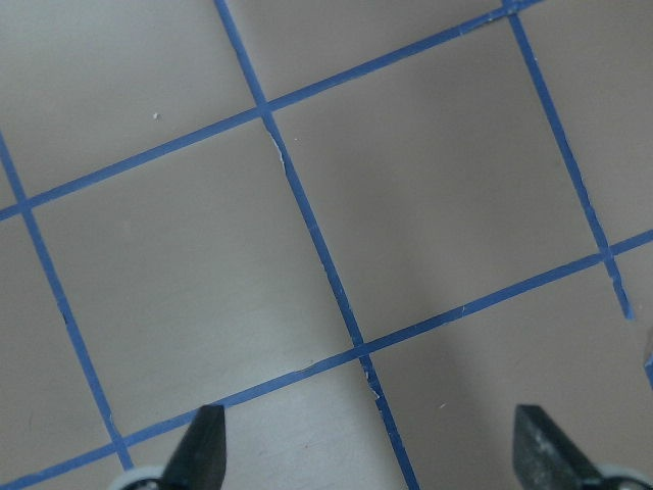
(1) What's the depth of point x=337, y=79 in this frame?
Solution: 0.44 meters.
(2) From where this photo was taken, how far away is point x=302, y=334?
Solution: 0.44 meters.
(3) Where along the depth axis is point x=433, y=239, counting from the camera?
Solution: 0.44 meters.
(4) Estimate the real-world distance between point x=433, y=239 and point x=70, y=49.
Solution: 0.38 meters.
